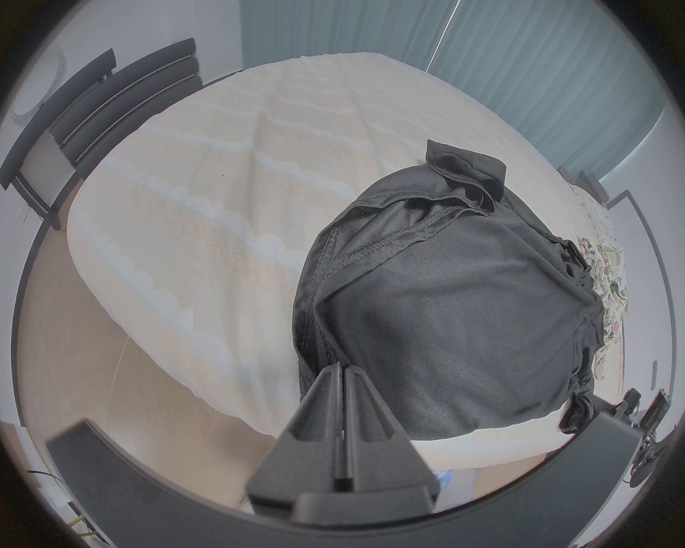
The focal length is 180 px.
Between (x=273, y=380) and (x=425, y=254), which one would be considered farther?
(x=425, y=254)

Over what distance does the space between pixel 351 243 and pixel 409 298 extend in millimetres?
54

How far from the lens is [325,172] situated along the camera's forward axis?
0.16 meters

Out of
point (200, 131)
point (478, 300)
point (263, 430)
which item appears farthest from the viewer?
point (200, 131)

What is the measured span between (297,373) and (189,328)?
7.3 centimetres

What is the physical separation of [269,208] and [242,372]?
0.12 meters

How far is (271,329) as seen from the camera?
0.10 metres

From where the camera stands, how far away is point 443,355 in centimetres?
11.2

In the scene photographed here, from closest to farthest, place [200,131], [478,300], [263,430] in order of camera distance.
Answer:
[263,430] < [478,300] < [200,131]

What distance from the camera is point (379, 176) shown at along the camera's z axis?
0.17 meters

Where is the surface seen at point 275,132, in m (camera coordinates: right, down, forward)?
(-0.074, -0.157, 0.170)

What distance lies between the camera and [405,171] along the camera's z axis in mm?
162

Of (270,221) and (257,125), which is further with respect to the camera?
(257,125)

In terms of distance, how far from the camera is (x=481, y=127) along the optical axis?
1.146 ft

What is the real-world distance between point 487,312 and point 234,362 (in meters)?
0.19

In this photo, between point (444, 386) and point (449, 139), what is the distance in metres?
0.35

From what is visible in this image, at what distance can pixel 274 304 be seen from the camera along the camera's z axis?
0.11 meters

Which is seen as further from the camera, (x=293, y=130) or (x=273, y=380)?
(x=293, y=130)

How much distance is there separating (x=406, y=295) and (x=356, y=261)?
42 millimetres

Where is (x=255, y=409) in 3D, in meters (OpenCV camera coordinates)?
(-0.052, 0.082, 0.089)

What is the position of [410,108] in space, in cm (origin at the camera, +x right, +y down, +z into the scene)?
(13.3, -31.7, 26.8)

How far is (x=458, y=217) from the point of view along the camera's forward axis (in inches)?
6.47

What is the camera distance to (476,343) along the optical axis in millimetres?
119
